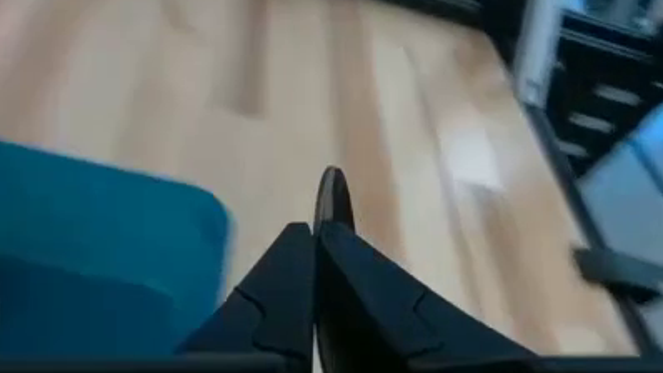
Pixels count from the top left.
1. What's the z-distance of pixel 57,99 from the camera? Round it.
roughly 30 cm
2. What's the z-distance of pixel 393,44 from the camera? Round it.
roughly 49 cm
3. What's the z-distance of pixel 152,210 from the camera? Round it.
roughly 22 cm
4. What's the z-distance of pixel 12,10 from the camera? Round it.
roughly 34 cm
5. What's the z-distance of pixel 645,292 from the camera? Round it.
roughly 38 cm
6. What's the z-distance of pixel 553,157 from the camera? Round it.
roughly 45 cm
